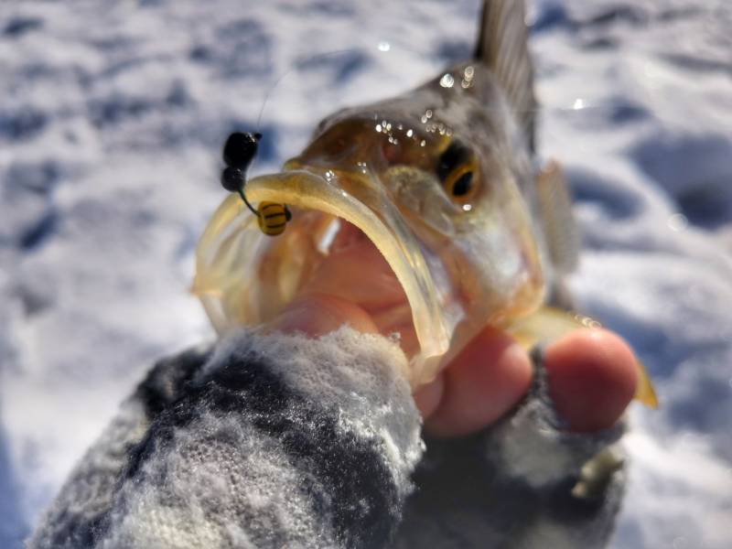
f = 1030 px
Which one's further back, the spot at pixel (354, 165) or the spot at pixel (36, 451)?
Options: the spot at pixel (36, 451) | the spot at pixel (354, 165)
the spot at pixel (36, 451)
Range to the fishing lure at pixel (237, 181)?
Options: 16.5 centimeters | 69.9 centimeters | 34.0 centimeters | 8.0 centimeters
16.5 centimeters
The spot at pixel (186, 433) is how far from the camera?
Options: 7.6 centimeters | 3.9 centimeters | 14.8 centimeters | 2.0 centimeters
14.8 centimeters
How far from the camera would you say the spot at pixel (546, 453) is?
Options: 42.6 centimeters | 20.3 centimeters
20.3 centimeters
